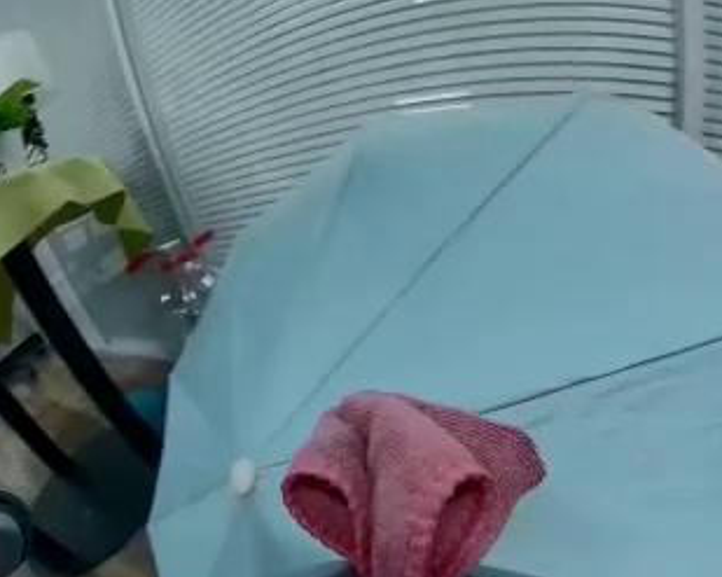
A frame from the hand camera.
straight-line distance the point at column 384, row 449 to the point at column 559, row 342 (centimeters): 11.3
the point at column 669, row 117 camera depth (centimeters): 42.4
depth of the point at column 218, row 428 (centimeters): 24.6
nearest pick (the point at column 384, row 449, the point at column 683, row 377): point at column 384, row 449
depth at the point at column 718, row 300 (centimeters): 12.9
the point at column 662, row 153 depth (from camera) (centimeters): 19.8
